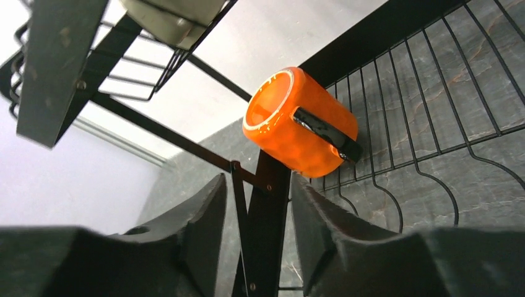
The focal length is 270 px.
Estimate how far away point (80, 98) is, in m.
0.175
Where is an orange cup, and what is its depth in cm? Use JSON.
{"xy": [299, 125], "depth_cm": 23.0}
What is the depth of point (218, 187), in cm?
11.8
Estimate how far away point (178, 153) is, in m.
0.908
